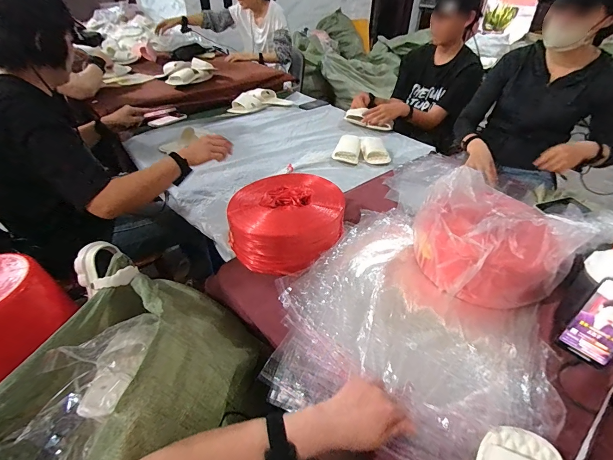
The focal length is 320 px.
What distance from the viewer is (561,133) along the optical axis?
3.834 ft

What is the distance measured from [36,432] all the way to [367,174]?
1048 mm

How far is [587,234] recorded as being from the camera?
0.57m

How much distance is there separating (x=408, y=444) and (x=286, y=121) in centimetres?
136.2

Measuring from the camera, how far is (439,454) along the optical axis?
459 mm

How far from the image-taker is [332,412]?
407mm

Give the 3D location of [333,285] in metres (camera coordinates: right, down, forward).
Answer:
(0.058, 0.119, 0.674)

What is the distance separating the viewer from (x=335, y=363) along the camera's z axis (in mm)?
556

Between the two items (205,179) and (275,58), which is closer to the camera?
(205,179)

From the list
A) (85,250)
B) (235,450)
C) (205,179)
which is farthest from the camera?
(205,179)

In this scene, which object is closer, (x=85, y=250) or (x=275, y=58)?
(x=85, y=250)

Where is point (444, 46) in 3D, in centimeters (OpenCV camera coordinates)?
(71.7, -95.1, 163.7)

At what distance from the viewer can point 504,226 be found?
0.61 m

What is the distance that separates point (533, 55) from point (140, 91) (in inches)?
66.43

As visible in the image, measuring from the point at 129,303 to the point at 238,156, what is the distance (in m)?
0.68

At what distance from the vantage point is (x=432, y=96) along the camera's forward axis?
169.4cm

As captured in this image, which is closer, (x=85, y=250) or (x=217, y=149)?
(x=85, y=250)

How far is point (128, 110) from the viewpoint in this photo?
1.33m

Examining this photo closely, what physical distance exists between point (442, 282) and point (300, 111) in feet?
3.99

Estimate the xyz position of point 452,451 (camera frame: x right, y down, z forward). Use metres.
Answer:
(0.213, 0.323, 0.460)

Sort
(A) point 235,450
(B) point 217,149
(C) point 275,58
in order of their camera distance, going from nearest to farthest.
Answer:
(A) point 235,450, (B) point 217,149, (C) point 275,58

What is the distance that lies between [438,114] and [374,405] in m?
1.59

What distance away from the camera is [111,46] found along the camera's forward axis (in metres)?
2.07
